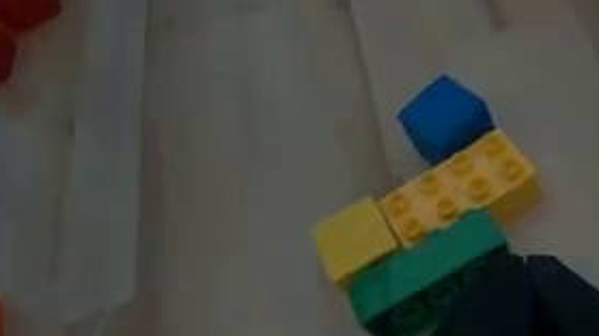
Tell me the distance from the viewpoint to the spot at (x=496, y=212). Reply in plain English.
By my estimate, the spot at (x=496, y=212) is 28.6 centimeters from the camera.
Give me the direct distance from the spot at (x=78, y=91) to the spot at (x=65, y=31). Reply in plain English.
Taking depth into account, the spot at (x=78, y=91) and the spot at (x=65, y=31) are 7.1 centimeters apart.
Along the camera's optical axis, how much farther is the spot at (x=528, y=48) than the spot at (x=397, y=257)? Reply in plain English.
How much farther the spot at (x=528, y=48) is than the spot at (x=397, y=257) from the camera: 7.1 centimeters.
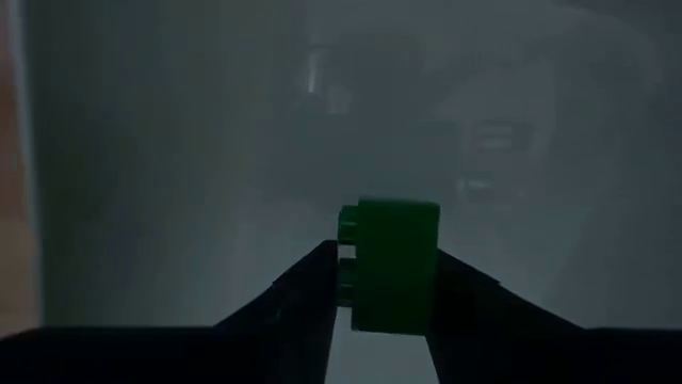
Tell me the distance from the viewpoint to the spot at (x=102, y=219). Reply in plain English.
By my estimate, the spot at (x=102, y=219) is 14.4 centimeters from the camera.
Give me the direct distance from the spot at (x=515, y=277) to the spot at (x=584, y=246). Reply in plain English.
Taking depth into account, the spot at (x=515, y=277) and the spot at (x=584, y=246) are 2.7 centimeters apart.
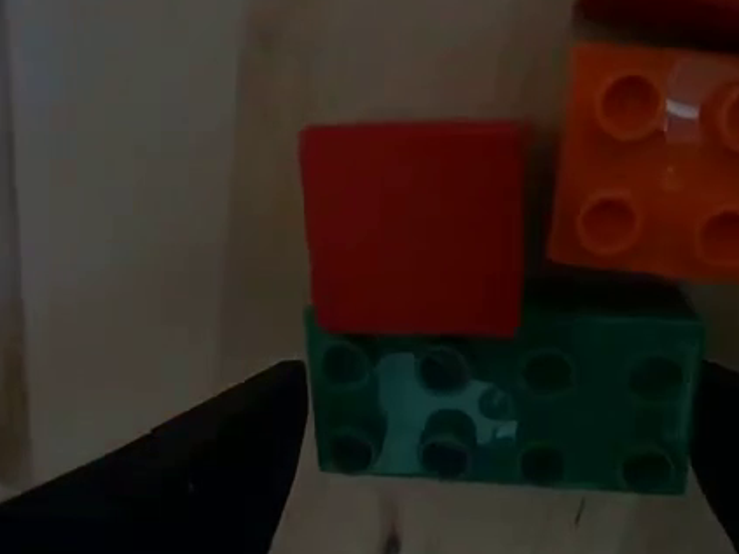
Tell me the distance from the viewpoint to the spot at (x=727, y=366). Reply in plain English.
By my estimate, the spot at (x=727, y=366) is 9.7 centimeters from the camera.
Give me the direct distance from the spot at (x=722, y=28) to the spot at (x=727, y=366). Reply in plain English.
Taking depth into account, the spot at (x=722, y=28) and the spot at (x=727, y=366) are 6.0 centimeters apart.
